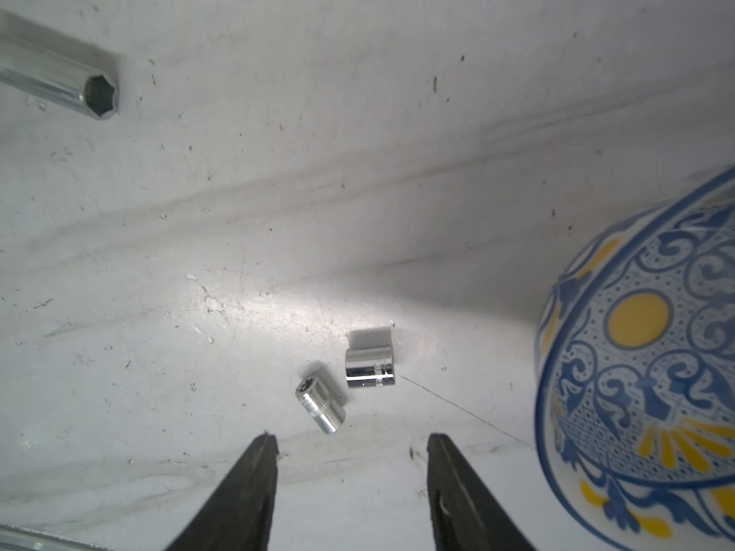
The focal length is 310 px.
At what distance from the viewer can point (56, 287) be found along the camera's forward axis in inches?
5.66

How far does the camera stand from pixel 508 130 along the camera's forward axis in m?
0.12

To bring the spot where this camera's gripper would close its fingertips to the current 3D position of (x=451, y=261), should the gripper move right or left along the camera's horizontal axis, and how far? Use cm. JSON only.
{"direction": "right", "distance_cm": 3.9}

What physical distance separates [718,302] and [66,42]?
26.8cm

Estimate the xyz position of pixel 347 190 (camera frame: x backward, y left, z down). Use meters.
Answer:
(-0.126, 0.009, -0.033)

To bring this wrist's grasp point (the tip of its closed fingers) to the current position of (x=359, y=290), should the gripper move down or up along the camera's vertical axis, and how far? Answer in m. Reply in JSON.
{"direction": "up", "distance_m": 0.044}

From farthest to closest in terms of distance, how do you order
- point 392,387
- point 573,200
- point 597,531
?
point 392,387 > point 573,200 > point 597,531

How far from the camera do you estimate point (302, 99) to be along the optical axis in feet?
0.38

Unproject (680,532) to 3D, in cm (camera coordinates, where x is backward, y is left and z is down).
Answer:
(-10.6, -10.3, 7.9)

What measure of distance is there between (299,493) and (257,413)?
0.05 metres

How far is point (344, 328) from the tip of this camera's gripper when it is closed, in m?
0.06

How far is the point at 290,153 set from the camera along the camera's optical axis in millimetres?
123

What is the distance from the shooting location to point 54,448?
174 mm

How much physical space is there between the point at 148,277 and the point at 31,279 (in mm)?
61

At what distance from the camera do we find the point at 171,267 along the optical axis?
0.455 ft

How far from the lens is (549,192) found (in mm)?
124

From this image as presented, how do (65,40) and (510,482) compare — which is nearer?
(65,40)

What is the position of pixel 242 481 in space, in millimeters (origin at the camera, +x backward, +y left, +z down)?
(-72, 30, 46)

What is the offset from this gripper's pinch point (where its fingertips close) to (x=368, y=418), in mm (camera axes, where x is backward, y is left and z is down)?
(-63, -4, 17)

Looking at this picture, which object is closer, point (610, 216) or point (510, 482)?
point (610, 216)

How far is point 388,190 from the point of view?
0.413ft

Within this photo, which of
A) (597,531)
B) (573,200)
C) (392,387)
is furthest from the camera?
(392,387)

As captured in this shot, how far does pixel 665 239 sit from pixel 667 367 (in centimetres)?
5.2

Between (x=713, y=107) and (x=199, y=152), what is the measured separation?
0.19 metres

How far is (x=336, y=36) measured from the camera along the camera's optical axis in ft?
0.36

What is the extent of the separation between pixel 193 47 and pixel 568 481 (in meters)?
0.19
